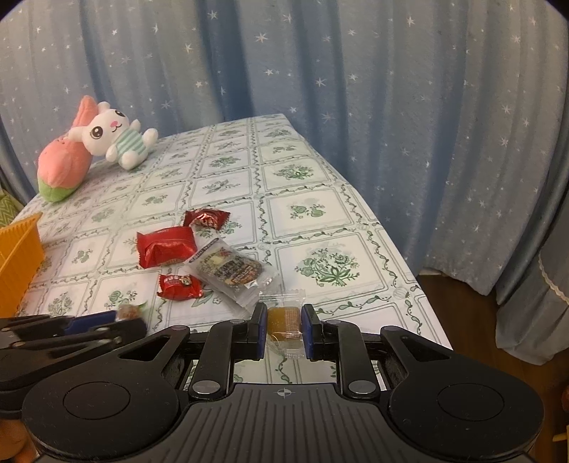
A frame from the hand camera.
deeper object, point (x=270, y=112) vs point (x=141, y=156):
Point (x=270, y=112).
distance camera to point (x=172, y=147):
53.4 cm.
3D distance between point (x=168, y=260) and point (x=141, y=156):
35.3 cm.
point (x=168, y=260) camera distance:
24.4 cm.
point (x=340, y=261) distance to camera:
23.0 cm.
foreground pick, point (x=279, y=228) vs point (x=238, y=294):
Point (x=238, y=294).
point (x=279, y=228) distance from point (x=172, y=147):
41.2 cm.
